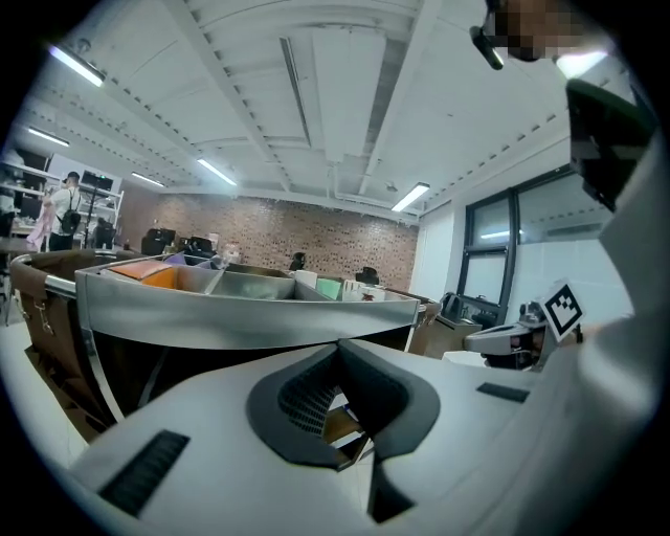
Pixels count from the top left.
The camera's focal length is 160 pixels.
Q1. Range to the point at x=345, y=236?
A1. Looks like 374cm.

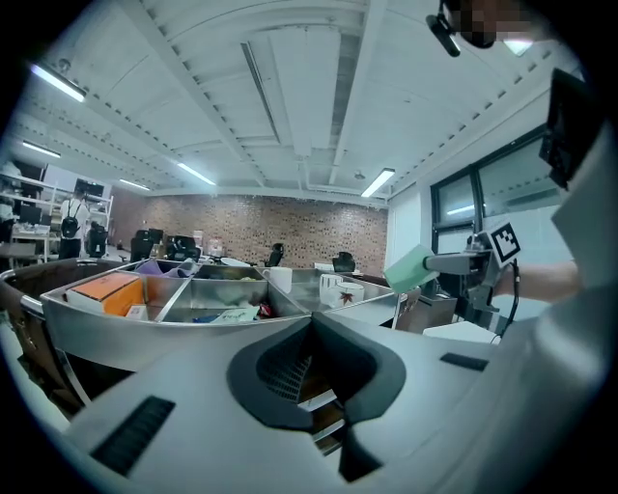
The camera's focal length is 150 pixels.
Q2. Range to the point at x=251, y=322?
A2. Looks like 17cm.

